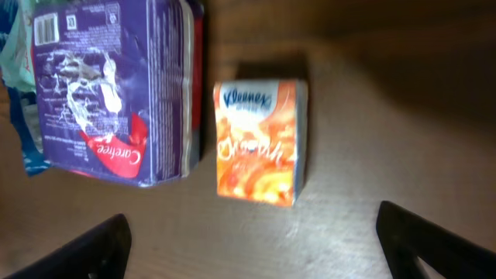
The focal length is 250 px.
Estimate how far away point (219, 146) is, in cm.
15.8
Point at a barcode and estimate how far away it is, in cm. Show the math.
Location: (45, 22)
Edges: (45, 15), (47, 44)
Size in the image = sqrt((47 - 45)**2 + (44 - 15)**2) = 29 px
Physical size ~ 2.0 cm
Distance = focal length * physical size / size in the image = 250 * 2.0 / 29 = 17.2 cm
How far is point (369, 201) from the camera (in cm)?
15.5
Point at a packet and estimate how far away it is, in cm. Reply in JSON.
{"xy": [118, 46], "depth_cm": 14.5}
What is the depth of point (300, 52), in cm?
15.7
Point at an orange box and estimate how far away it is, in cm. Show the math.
Location: (260, 105)
Edges: (260, 80), (260, 201)
Size in the image = 201 - 80 = 121 px
Physical size ~ 7.3 cm
Distance = focal length * physical size / size in the image = 250 * 7.3 / 121 = 15.1 cm
